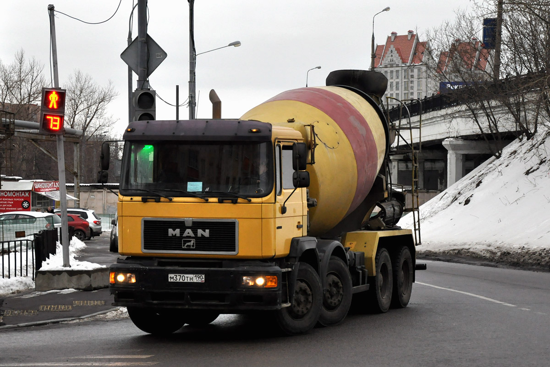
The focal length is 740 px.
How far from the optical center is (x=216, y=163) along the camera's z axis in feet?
27.8

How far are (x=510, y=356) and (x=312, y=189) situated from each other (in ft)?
10.8

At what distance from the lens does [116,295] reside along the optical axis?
865 centimetres

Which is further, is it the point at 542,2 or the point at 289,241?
the point at 542,2

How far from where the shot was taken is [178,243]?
841 centimetres

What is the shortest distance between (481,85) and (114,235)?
65.8 ft

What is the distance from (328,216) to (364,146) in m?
1.46

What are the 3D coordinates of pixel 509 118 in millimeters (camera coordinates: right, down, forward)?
(11608, -3228, 36688)

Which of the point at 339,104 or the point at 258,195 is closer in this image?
the point at 258,195

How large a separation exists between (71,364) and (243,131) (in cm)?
312

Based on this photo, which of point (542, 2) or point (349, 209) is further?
point (542, 2)

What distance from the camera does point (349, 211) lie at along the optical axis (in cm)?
1131

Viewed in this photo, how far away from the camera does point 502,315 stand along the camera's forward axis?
35.8 ft

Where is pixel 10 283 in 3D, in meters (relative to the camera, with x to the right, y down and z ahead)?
(-5.14, 1.94, 14.41)

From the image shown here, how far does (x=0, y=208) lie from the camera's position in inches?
1267

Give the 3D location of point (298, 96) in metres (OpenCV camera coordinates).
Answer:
(0.35, -1.29, 11.05)

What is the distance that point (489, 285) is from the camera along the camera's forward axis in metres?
15.8

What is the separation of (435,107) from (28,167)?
161 feet

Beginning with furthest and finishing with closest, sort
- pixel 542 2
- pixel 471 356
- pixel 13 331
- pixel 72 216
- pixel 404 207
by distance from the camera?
pixel 72 216
pixel 542 2
pixel 404 207
pixel 13 331
pixel 471 356

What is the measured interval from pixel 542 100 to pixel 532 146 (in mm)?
11968

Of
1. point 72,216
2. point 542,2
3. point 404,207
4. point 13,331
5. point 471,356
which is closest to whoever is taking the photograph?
point 471,356

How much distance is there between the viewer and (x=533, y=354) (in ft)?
25.7

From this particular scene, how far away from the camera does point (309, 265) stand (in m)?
9.18
